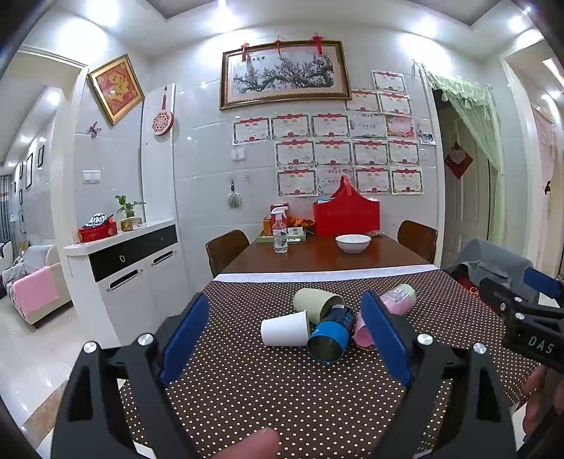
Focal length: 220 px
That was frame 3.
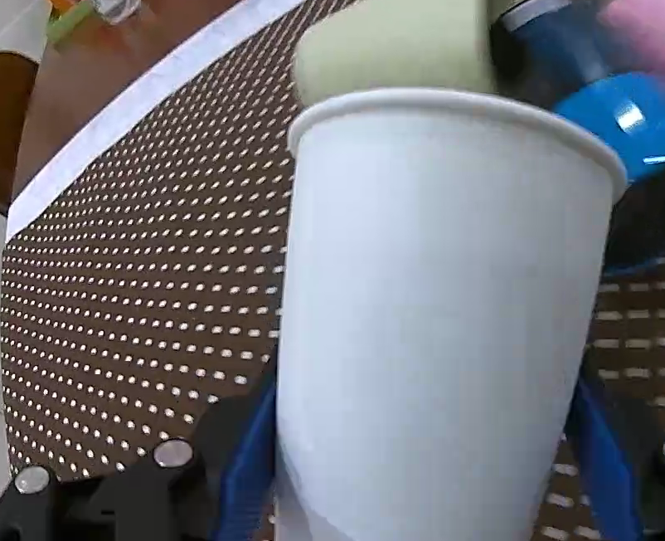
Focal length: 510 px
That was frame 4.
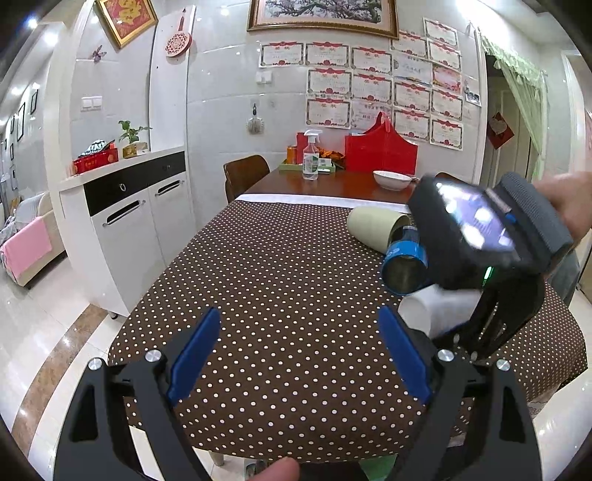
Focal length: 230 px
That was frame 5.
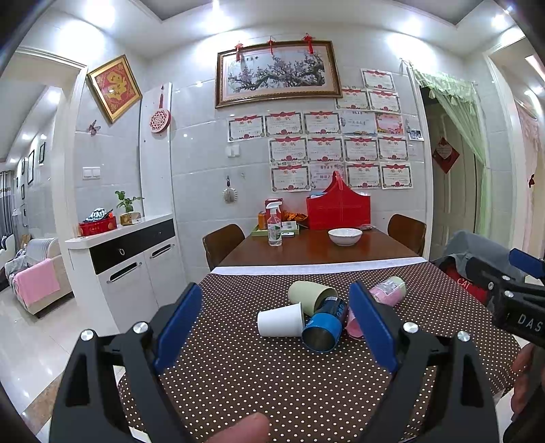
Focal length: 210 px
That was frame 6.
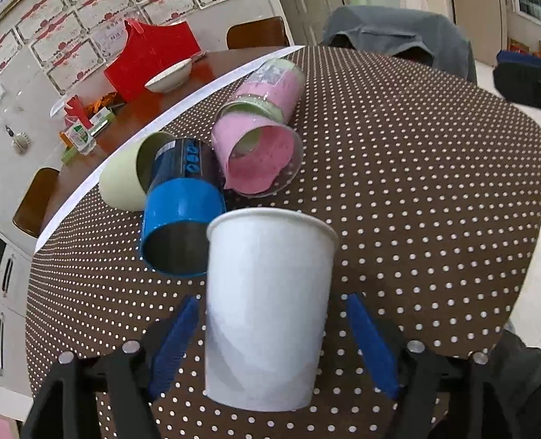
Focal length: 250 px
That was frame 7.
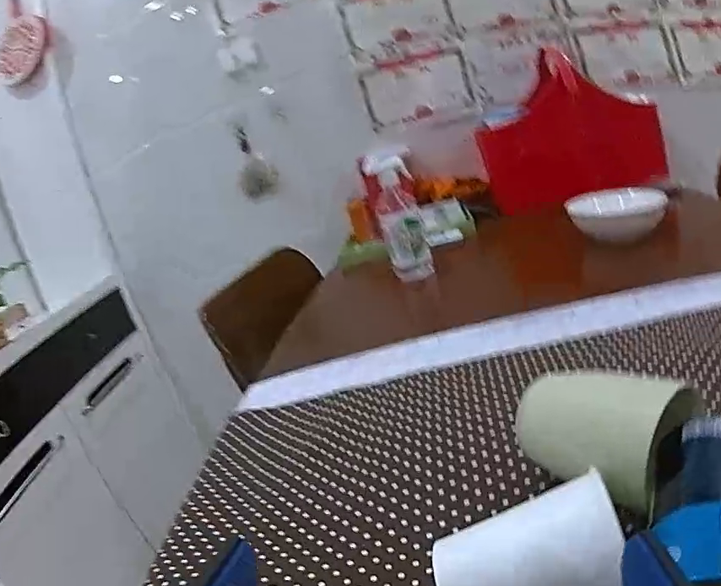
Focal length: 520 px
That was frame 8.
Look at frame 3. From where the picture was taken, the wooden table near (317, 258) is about 0.910 m away.
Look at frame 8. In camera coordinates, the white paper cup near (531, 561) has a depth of 0.189 m.
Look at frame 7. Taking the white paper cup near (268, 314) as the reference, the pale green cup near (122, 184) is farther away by 0.119 m.
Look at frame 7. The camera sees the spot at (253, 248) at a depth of 0.100 m.
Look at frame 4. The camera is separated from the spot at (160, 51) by 0.481 m.
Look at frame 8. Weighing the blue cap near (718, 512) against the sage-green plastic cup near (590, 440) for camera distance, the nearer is the blue cap.
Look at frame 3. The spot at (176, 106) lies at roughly 1.415 m from the camera.
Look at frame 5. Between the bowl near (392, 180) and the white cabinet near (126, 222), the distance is 1.249 m.
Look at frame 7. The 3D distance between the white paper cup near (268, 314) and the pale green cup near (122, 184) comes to 0.202 m.
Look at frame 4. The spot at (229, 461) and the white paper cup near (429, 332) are 0.041 m apart.
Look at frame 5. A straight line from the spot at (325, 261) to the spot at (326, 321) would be 0.130 m long.
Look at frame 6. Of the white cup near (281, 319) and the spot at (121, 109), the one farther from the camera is the spot at (121, 109).
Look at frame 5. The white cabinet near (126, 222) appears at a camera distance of 0.906 m.
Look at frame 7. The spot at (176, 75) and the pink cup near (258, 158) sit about 0.607 m from each other.
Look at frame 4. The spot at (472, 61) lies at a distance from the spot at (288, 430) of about 0.157 m.
